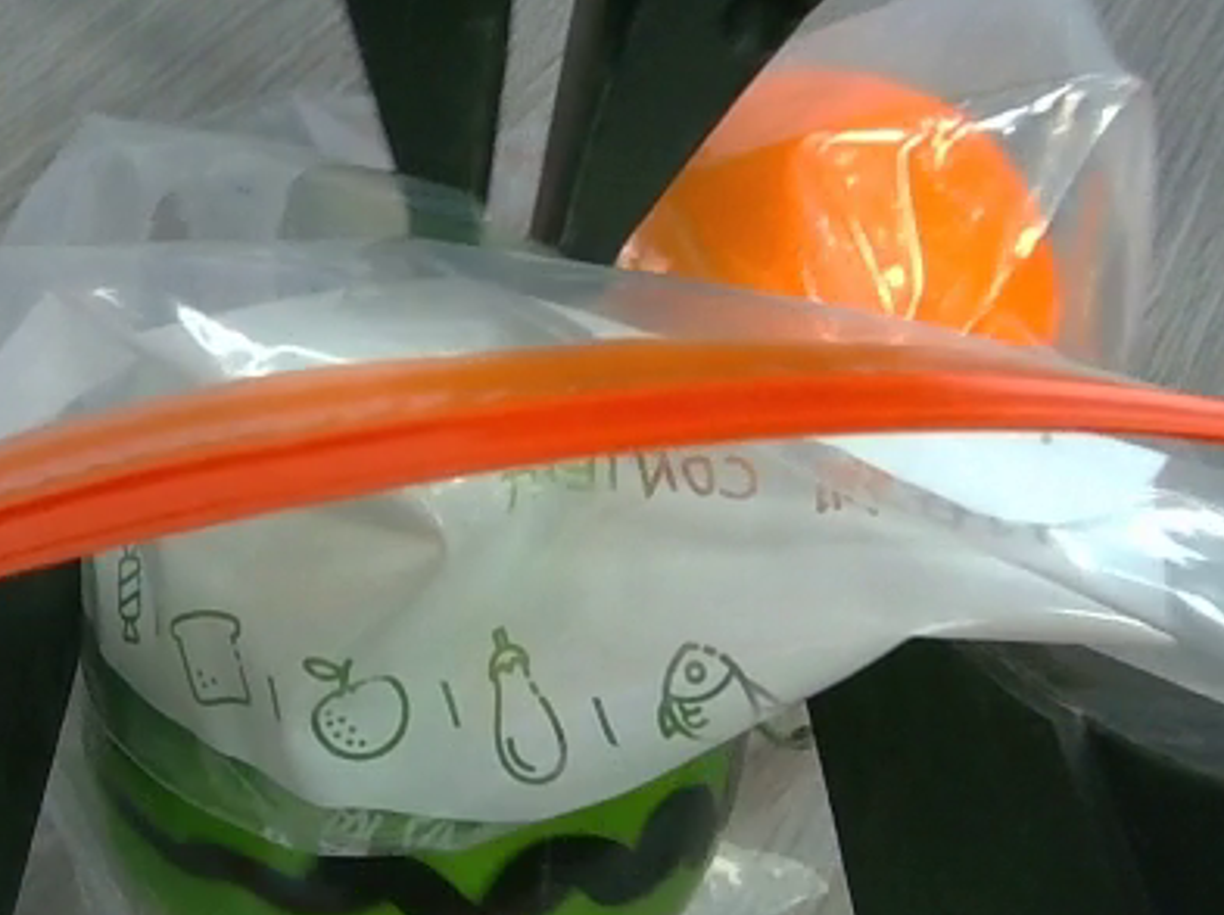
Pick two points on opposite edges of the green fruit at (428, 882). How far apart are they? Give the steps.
Actual size ~ 6.4 cm
Opposite edges: (119, 860), (688, 901)
Apparent size = sqrt((688 - 119)**2 + (901 - 860)**2) = 570 px
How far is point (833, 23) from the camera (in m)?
0.30
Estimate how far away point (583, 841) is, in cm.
11.8
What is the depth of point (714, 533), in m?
0.10
